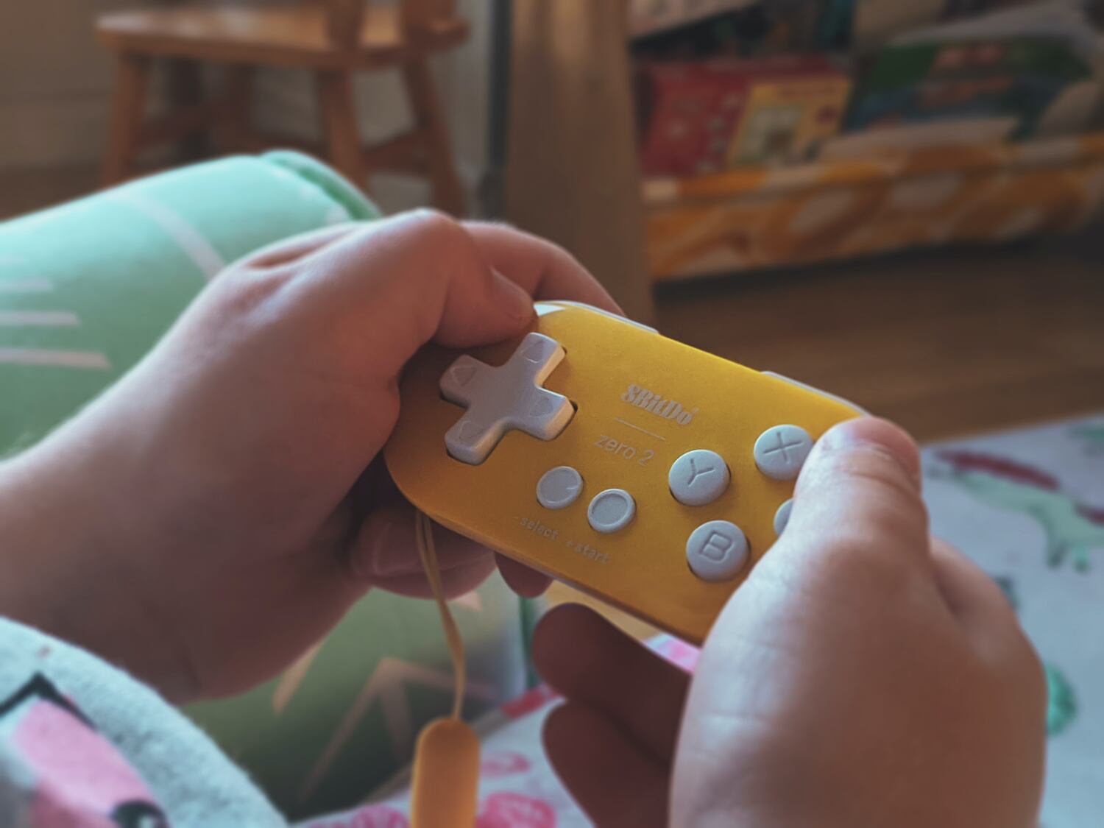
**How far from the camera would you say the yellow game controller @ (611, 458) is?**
about 20.8 cm

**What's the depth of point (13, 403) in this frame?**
about 28.7 cm

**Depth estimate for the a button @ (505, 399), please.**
about 21.8 cm

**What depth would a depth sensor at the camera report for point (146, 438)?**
about 25.0 cm

